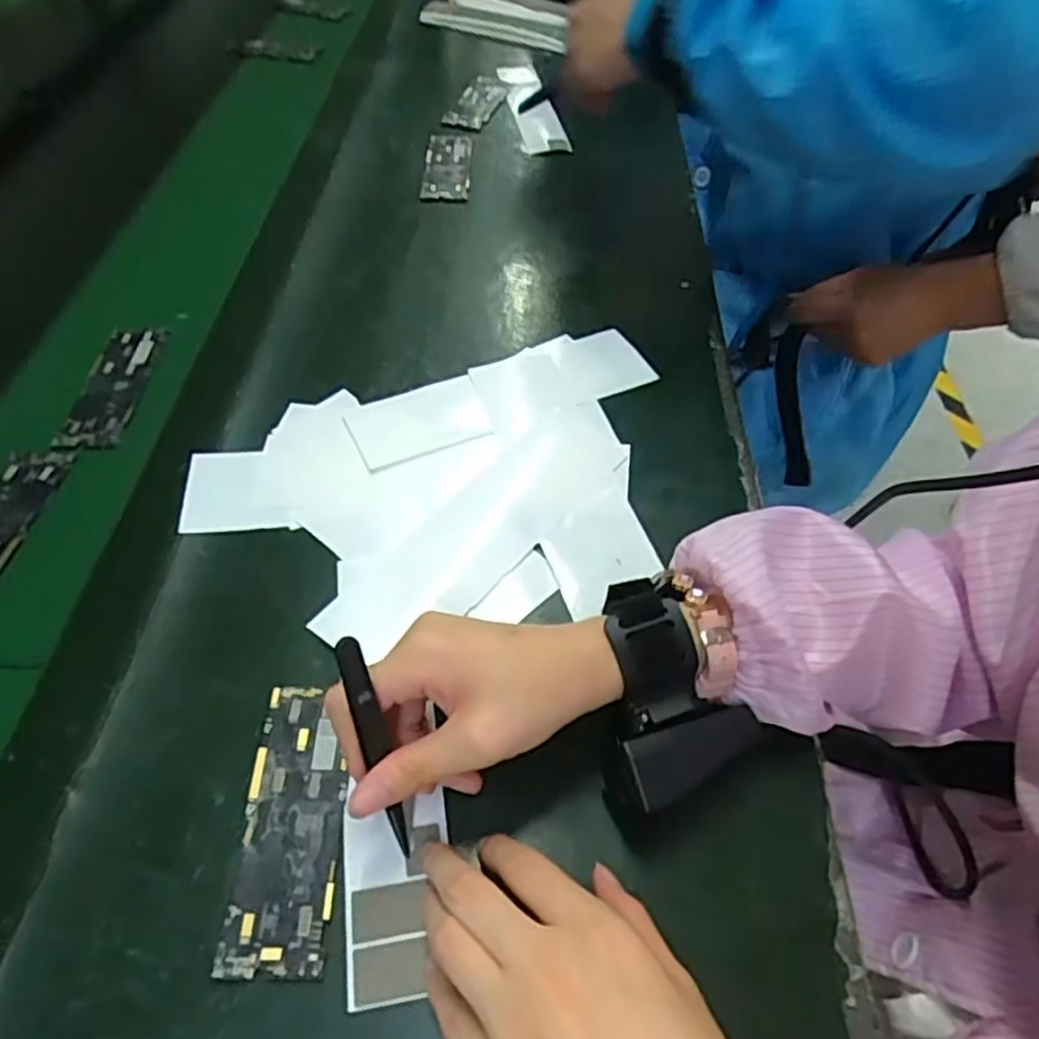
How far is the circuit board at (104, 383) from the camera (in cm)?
50.6
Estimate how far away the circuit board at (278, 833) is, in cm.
32.3
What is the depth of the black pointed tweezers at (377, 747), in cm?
29.3
